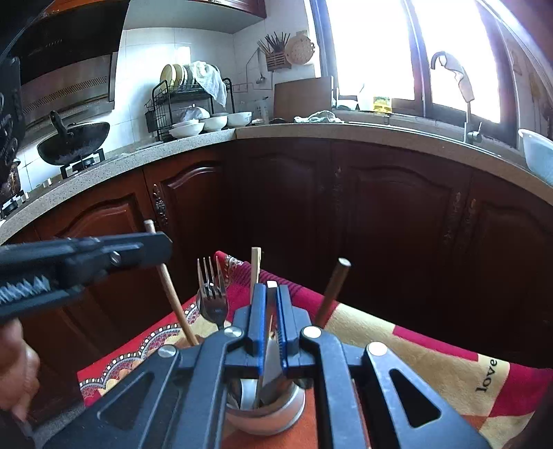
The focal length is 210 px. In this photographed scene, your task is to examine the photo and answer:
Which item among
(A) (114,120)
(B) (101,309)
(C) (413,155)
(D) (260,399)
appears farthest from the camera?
(A) (114,120)

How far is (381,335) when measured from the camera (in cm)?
23.7

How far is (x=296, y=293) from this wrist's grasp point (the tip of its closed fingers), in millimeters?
211

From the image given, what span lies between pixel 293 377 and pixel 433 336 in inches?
31.97

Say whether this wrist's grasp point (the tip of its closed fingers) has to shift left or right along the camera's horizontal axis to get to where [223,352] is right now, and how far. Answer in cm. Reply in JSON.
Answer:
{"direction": "left", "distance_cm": 1.7}

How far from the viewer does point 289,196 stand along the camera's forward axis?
2.446ft

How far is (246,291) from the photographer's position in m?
0.364

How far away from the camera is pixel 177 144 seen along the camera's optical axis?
0.600 metres

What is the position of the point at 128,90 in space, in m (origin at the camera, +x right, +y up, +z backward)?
(-0.749, 0.793, -0.754)

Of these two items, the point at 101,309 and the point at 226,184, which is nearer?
the point at 101,309

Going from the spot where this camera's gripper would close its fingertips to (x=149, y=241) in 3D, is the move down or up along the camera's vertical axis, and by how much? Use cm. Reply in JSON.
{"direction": "up", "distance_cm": 3.4}

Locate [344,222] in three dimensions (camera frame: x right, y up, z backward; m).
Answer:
(0.249, 0.044, -0.641)

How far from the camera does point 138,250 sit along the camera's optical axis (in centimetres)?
9.5

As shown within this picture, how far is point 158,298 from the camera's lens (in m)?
0.721

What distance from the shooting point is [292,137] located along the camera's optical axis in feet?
2.053

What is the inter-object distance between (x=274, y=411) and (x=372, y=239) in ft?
1.906

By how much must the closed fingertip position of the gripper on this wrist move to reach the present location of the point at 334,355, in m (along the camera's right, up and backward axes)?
(0.023, -0.006, 0.065)

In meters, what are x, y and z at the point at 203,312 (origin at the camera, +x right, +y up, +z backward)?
(-0.056, -0.067, -0.173)

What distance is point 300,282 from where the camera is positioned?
0.898m

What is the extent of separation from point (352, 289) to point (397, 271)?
0.643 ft

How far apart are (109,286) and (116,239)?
669 millimetres

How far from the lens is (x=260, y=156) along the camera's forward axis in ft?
2.456

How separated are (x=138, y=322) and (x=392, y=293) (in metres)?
0.942

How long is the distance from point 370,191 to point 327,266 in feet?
1.096

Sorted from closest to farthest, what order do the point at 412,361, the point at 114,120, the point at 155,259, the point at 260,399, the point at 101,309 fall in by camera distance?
the point at 155,259 → the point at 260,399 → the point at 412,361 → the point at 101,309 → the point at 114,120

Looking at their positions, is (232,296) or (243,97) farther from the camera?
(243,97)
